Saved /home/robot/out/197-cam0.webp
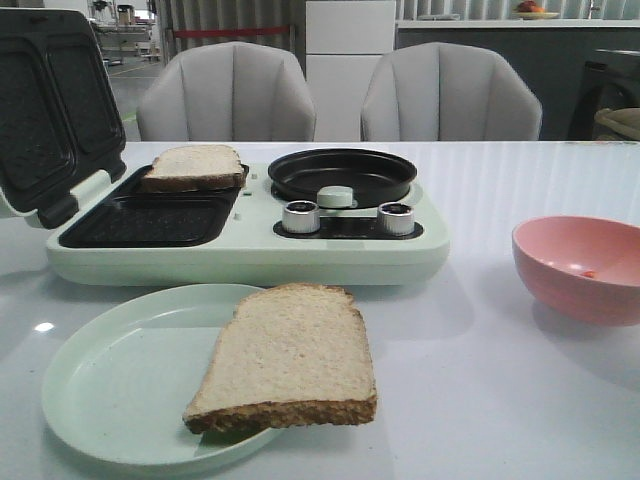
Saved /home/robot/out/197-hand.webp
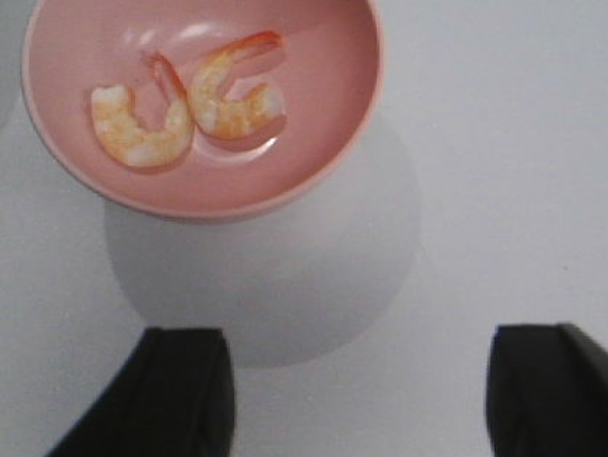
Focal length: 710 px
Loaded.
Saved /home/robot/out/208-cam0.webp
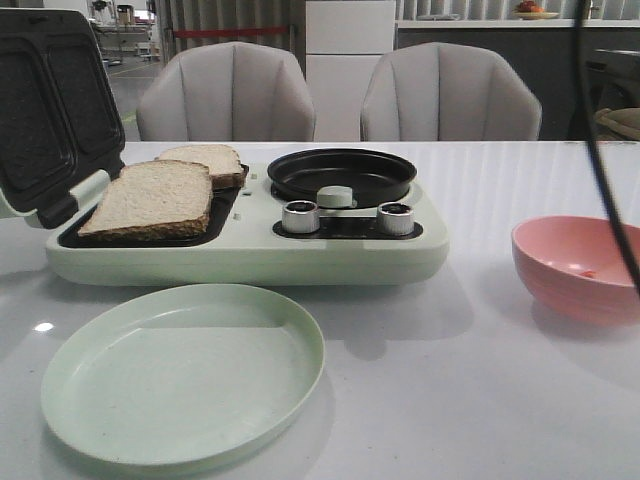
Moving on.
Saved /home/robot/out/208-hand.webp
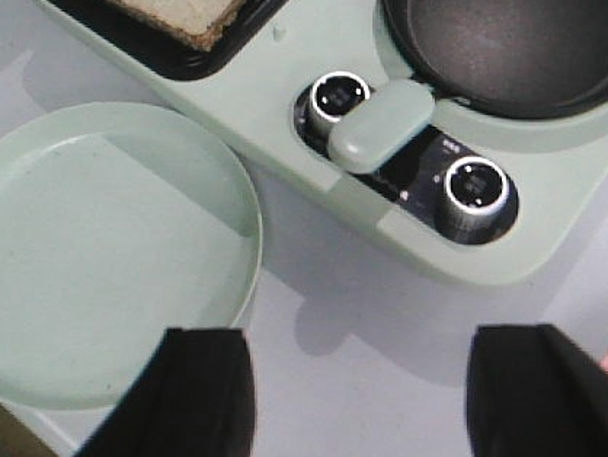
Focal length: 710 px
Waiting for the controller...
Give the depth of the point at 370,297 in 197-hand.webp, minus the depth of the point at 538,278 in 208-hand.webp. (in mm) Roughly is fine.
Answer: -104 millimeters
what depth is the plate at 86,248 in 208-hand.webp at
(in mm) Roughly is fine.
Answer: about 423 millimeters
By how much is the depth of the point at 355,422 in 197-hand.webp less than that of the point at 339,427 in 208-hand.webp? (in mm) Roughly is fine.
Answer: 97 millimeters
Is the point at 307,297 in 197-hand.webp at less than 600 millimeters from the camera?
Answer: yes
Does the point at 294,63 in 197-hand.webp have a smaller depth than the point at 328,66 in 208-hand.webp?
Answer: yes
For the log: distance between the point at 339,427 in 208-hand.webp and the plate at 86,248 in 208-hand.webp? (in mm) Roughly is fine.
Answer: about 176 millimeters
